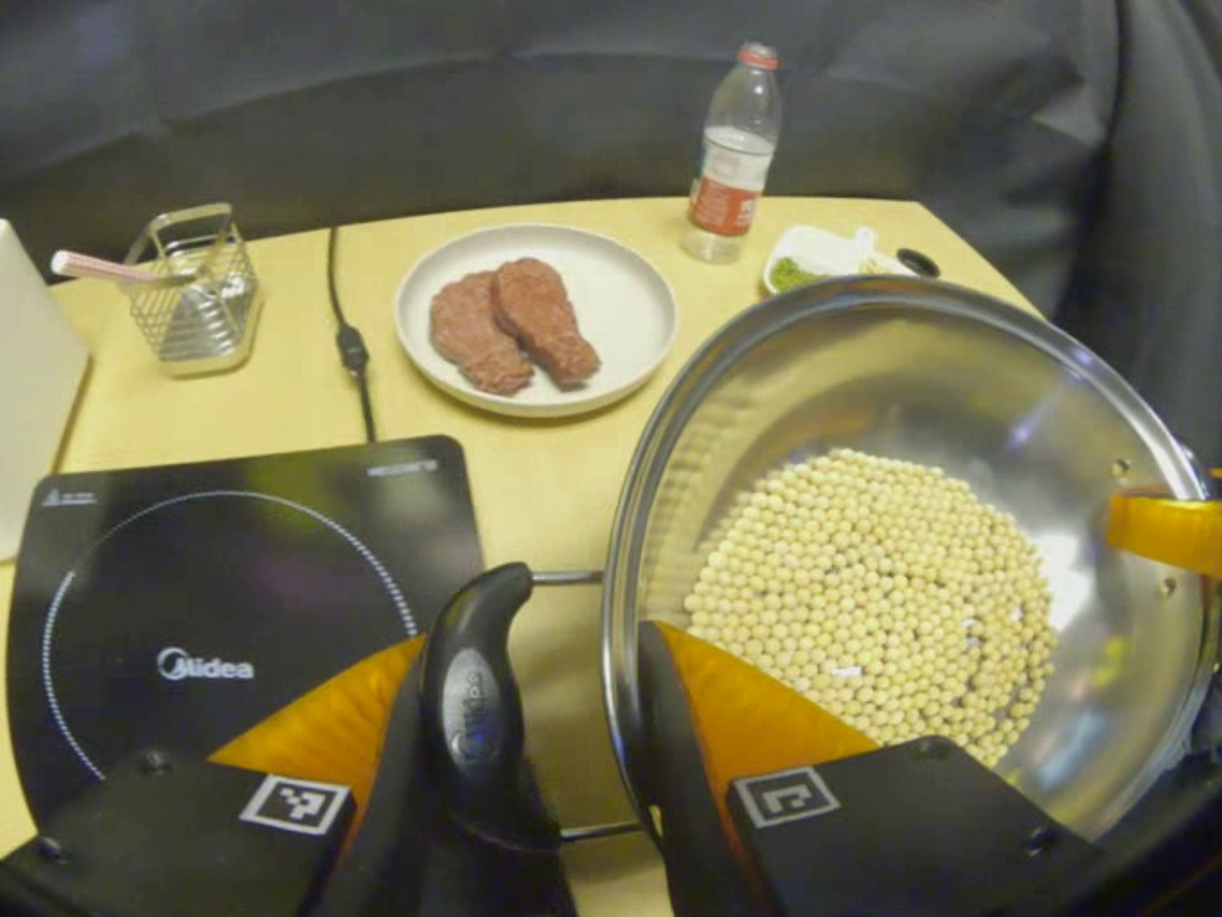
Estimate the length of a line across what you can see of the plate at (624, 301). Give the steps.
Real span ≈ 22.3 cm
Edges: (394, 320), (676, 320)
Apparent span = 676 − 394 = 282 px
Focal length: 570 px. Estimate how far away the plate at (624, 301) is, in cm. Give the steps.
Distance = focal length × real span / apparent span = 570 × 22.3 / 282 = 45.1 cm
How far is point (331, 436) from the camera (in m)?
0.382
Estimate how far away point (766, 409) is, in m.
0.212
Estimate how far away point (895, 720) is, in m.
0.155
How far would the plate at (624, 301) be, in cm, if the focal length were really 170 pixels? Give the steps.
Distance = focal length × real span / apparent span = 170 × 22.3 / 282 = 13.4 cm
